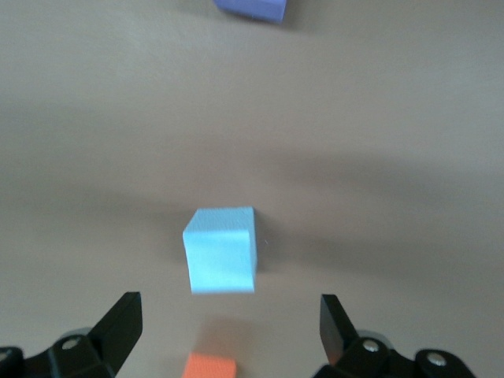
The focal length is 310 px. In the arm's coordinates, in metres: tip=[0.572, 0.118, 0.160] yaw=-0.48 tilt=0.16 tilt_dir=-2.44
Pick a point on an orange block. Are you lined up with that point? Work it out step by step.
Orange block: at (211, 365)
Going straight down, the gripper lands at: (246, 231)
Gap right in the image ≈ -0.053 m
Gap up in the image ≈ -0.212 m
Image right, in the arm's axes = (cos(yaw), sin(yaw)) = (cos(-0.48), sin(-0.48)) = (0.887, -0.462)
Image up, in the arm's axes = (-sin(yaw), cos(yaw)) = (0.462, 0.887)
Move = gap right × image right + gap up × image up = -0.053 × (0.887, -0.462) + (-0.212) × (0.462, 0.887) = (-0.145, -0.164) m
New position = tip + move = (0.572, 0.118) + (-0.145, -0.164) = (0.427, -0.046) m
Distance to move = √((-0.145)² + (-0.164)²) = 0.219 m
Lined up (within 0.02 m)? 0.219 ≥ 0.02, so no
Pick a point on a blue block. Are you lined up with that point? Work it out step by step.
Blue block: at (222, 250)
Going straight down, the gripper lands at: (246, 231)
Gap right in the image ≈ -0.021 m
Gap up in the image ≈ -0.014 m
Image right, in the arm's axes = (cos(yaw), sin(yaw)) = (cos(-0.48), sin(-0.48)) = (0.887, -0.462)
Image up, in the arm's axes = (-sin(yaw), cos(yaw)) = (0.462, 0.887)
Move = gap right × image right + gap up × image up = -0.021 × (0.887, -0.462) + (-0.014) × (0.462, 0.887) = (-0.025, -0.003) m
New position = tip + move = (0.572, 0.118) + (-0.025, -0.003) = (0.547, 0.115) m
Distance to move = √((-0.025)² + (-0.003)²) = 0.025 m
Lined up (within 0.02 m)? 0.025 ≥ 0.02, so no
